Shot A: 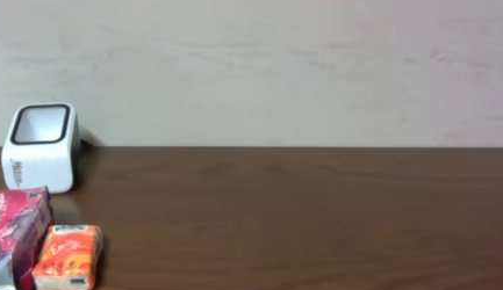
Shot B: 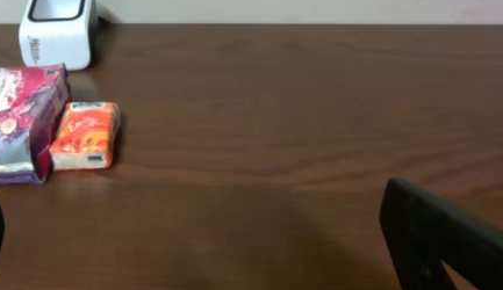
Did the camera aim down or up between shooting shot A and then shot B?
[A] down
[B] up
A
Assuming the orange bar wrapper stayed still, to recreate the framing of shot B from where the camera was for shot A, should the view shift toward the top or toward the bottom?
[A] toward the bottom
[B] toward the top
A
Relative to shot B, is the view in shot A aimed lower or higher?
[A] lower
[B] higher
B
